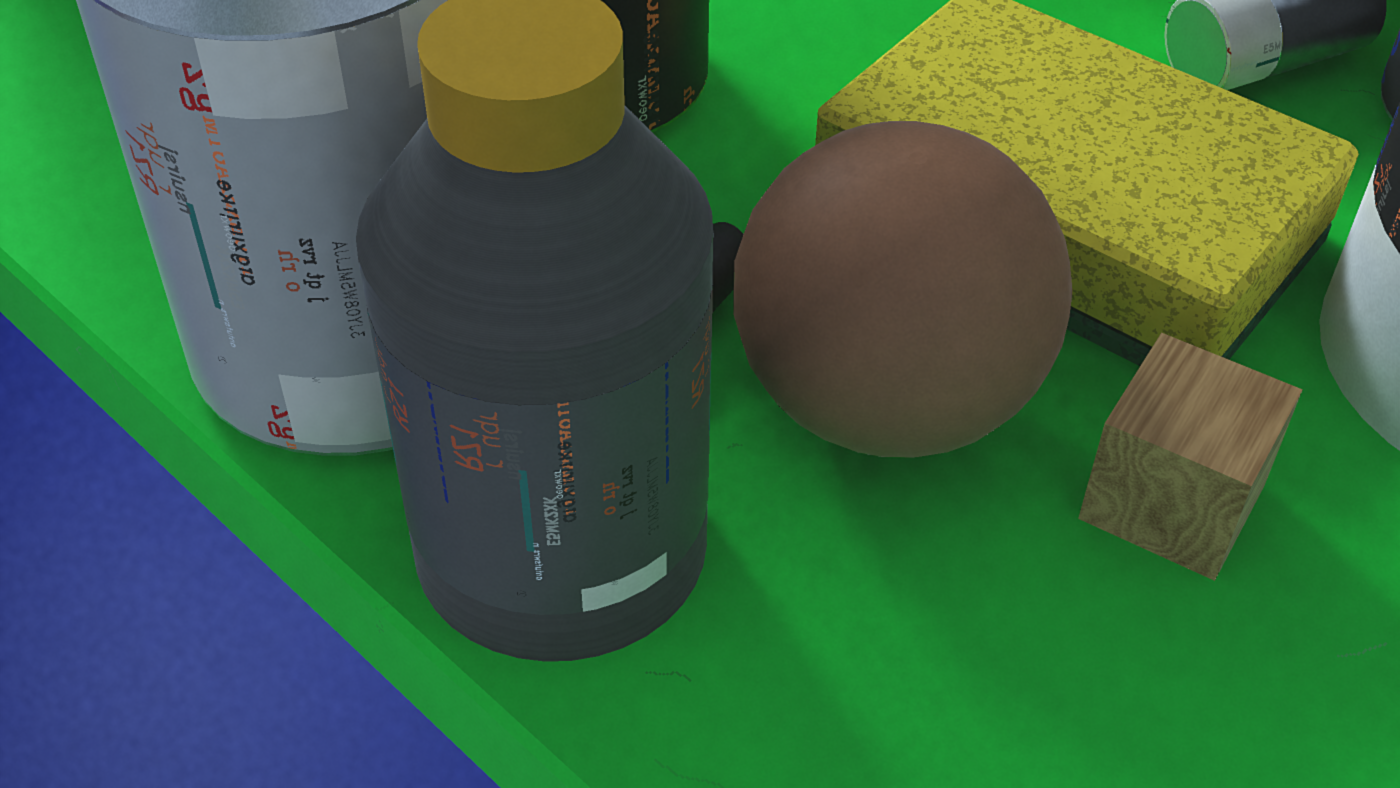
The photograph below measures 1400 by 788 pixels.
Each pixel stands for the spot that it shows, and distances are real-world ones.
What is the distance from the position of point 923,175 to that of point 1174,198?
0.083 metres

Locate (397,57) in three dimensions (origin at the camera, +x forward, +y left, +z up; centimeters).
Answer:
(28.0, 5.0, 5.6)

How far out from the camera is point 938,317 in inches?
11.88

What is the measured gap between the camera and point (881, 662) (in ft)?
1.030

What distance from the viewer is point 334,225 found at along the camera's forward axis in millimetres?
298

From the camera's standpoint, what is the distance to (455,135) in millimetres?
244

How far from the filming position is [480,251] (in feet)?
0.821

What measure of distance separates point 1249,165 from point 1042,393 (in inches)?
2.75

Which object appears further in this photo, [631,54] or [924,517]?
[631,54]

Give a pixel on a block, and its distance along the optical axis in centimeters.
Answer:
(1187, 454), 31.2 centimeters

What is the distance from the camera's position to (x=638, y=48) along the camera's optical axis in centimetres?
39.4

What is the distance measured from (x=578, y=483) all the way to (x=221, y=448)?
107 mm

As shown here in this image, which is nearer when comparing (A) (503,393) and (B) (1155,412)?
(A) (503,393)

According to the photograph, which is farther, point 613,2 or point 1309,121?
point 1309,121

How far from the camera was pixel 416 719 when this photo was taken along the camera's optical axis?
47.78 inches

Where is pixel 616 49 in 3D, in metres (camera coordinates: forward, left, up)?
(0.244, 0.012, 0.050)

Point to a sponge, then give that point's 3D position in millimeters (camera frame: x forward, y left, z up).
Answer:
(1122, 168), at (370, -93, 50)

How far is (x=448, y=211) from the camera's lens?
0.825 ft

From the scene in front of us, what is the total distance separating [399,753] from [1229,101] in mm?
932
